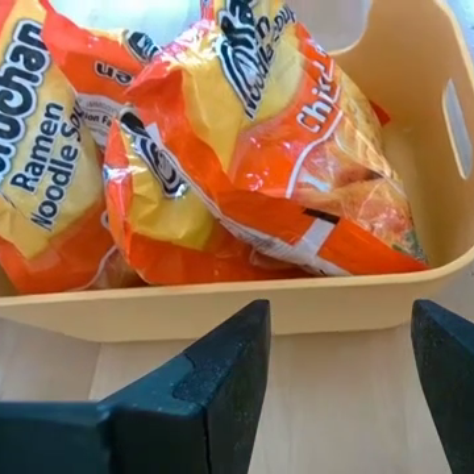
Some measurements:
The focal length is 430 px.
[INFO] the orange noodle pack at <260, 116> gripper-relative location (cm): left 2.2, up 4.7, forward 3.8
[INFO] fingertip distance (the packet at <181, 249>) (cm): 5.3
